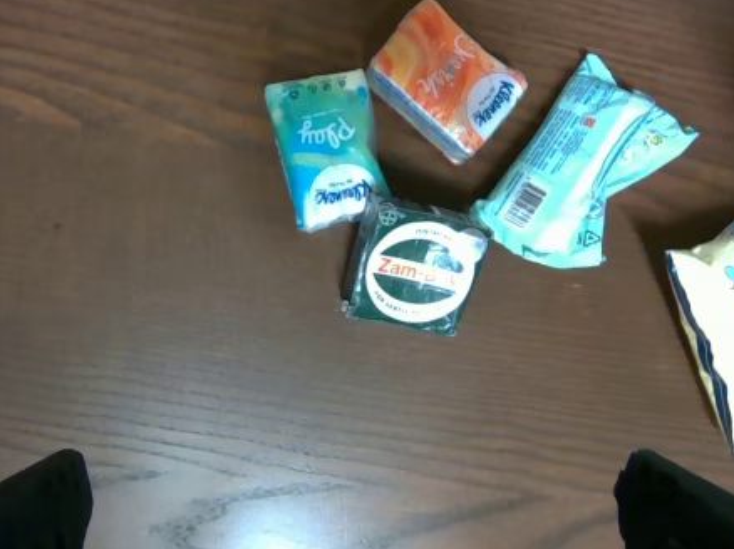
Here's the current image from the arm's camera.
Prompt: If you walked around to the far side and faced the camera, would the orange pack be on your left or right relative to the teal packet at (609, 138)?
Response: right

Prompt: If things can only be pushed rightward in the camera's view, which of the orange pack or the teal packet at (609, 138) should be pushed to widen the gap between them?
Response: the teal packet

